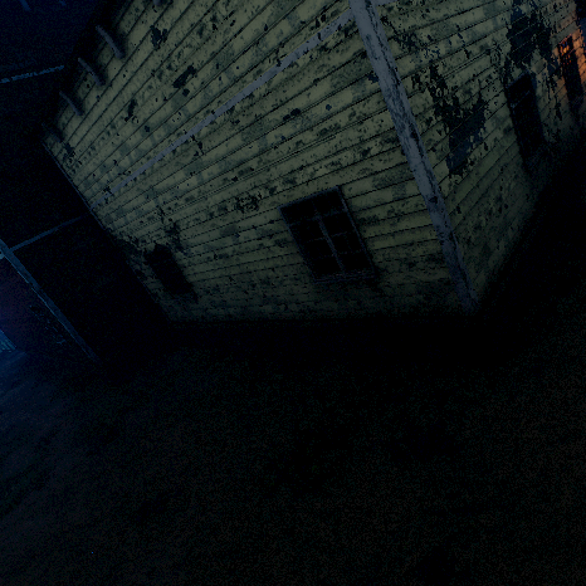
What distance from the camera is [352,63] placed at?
183 inches

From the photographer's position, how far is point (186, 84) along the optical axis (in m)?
6.61

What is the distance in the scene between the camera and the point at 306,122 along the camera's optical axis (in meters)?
5.52

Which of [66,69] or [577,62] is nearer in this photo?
[66,69]

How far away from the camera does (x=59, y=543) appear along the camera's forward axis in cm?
752

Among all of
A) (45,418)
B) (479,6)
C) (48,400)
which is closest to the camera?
(479,6)

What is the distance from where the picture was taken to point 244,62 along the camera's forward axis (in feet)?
18.4

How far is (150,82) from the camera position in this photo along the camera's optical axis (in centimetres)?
714

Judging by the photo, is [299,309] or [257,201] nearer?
[257,201]

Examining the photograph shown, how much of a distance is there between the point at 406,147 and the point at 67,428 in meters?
12.5

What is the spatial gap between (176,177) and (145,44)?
229cm

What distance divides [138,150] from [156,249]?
107 inches

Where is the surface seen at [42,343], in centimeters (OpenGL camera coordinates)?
(-1060, -219, -1804)

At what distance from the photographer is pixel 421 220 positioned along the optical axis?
5193mm

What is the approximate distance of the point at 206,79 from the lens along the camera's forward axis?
625cm

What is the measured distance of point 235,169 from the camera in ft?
23.0

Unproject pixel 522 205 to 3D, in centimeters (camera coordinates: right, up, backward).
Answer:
(408, 155, -686)

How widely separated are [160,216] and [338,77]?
19.8 ft

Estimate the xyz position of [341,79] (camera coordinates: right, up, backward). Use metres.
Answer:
(0.60, 2.55, -4.85)

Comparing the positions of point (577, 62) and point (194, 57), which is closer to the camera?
point (194, 57)

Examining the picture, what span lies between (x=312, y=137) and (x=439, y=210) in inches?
79.8

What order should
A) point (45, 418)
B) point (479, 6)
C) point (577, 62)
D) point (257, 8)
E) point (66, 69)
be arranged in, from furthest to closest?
point (45, 418) → point (577, 62) → point (66, 69) → point (479, 6) → point (257, 8)

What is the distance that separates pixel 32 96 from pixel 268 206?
32.8ft
